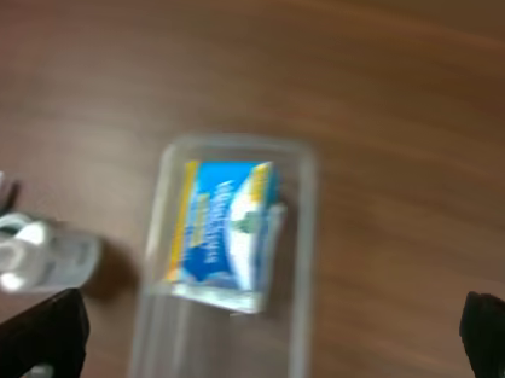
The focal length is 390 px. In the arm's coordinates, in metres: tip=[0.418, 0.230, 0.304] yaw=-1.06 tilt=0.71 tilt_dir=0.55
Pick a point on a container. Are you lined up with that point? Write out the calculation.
Container: at (199, 344)
Going straight down, the gripper lands at: (293, 287)
Gap right in the image ≈ -0.094 m
Gap up in the image ≈ -0.055 m
Image right, in the arm's axes = (cos(yaw), sin(yaw)) = (cos(-1.06), sin(-1.06)) = (0.489, -0.872)
Image up, in the arm's axes = (-sin(yaw), cos(yaw)) = (0.872, 0.489)
Move = gap right × image right + gap up × image up = -0.094 × (0.489, -0.872) + (-0.055) × (0.872, 0.489) = (-0.094, 0.055) m
New position = tip + move = (0.418, 0.230) + (-0.094, 0.055) = (0.324, 0.285) m
Length of the move = √((-0.094)² + 0.055²) = 0.109 m
Lined up (within 0.02 m)? 0.109 ≥ 0.02, so no
